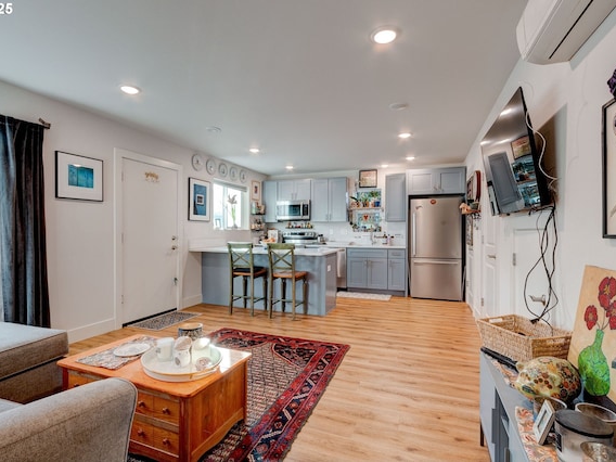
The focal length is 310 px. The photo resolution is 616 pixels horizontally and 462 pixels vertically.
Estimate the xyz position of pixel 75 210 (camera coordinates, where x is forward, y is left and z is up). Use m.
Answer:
(3.30, 2.44, 0.21)

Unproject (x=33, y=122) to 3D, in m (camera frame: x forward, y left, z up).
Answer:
(2.93, 2.56, 1.01)

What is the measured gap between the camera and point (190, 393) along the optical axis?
1.45 metres

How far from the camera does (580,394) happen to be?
1.12 meters

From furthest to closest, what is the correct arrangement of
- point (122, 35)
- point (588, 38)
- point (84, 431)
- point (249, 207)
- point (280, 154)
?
1. point (249, 207)
2. point (280, 154)
3. point (122, 35)
4. point (588, 38)
5. point (84, 431)

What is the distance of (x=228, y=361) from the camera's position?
5.96 ft

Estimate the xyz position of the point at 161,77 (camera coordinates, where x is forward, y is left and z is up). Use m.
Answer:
(2.56, 1.20, 1.25)

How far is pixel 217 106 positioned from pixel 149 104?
26.5 inches

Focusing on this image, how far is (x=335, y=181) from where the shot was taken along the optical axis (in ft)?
20.9

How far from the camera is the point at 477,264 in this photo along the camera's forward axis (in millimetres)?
4129

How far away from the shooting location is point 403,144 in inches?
178

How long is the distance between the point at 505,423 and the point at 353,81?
8.09 feet

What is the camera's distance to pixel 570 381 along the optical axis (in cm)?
106

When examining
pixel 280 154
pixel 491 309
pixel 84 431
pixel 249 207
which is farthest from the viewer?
pixel 249 207

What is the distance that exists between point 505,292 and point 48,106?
4556mm

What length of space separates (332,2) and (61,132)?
3.01 m

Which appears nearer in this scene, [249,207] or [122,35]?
[122,35]

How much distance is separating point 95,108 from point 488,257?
4.45m

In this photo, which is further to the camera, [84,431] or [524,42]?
[524,42]

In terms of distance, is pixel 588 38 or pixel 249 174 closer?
pixel 588 38

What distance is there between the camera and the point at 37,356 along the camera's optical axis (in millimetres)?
2025

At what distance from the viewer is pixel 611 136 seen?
3.69 feet

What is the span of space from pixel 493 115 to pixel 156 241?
428 cm
